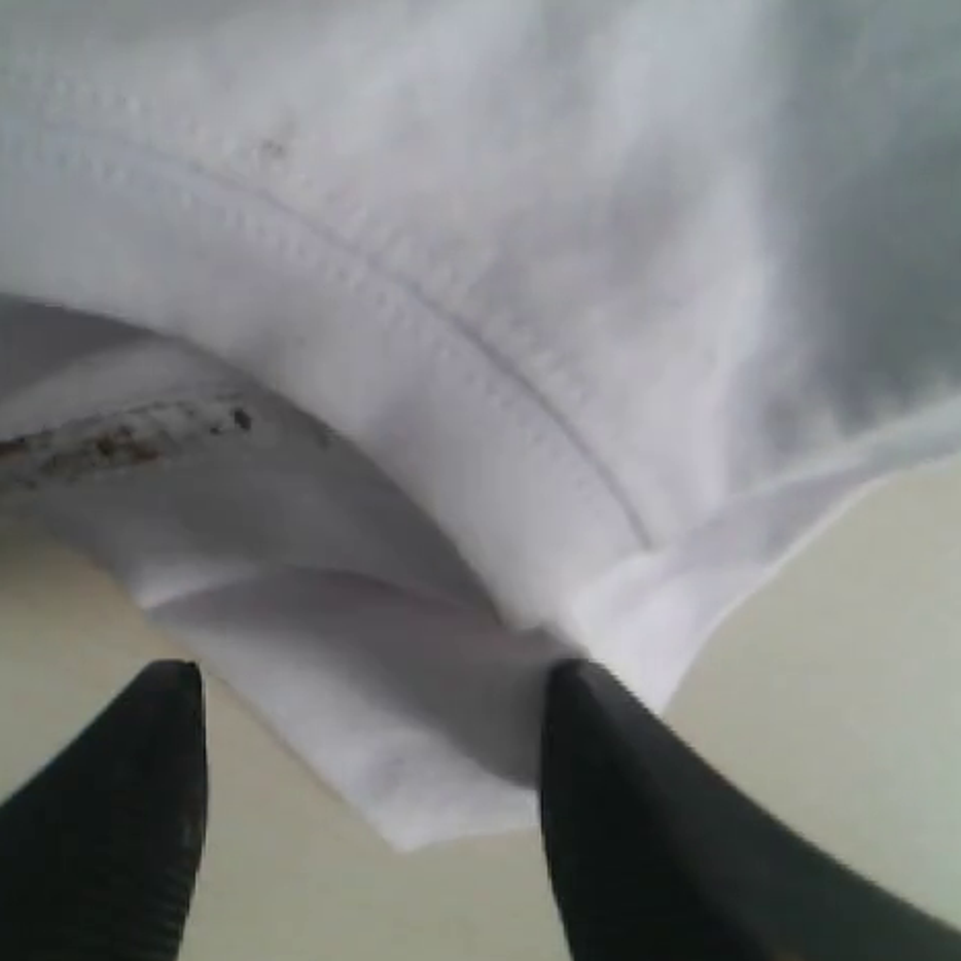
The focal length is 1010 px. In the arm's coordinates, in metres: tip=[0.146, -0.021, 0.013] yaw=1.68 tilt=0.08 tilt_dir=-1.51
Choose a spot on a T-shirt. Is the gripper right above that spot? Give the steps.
T-shirt: at (414, 721)
Spot straight below the gripper: (391, 652)
Error right in the picture: about 0.004 m
Error up in the picture: about -0.011 m
Picture right, in the arm's axes = (cos(yaw), sin(yaw)) = (cos(1.68), sin(1.68)) = (-0.109, 0.994)
Picture up, in the arm's axes = (-sin(yaw), cos(yaw)) = (-0.994, -0.109)
Move = error right * picture right + error up * picture up = 0.004 * (-0.109, 0.994) + (-0.011) * (-0.994, -0.109) = (0.010, 0.005) m
New position = tip + move = (0.146, -0.021) + (0.010, 0.005) = (0.156, -0.016) m
Distance to move = sqrt(0.010^2 + 0.005^2) = 0.011 m
Lined up (within 0.02 m)? 0.011 < 0.02, so yes
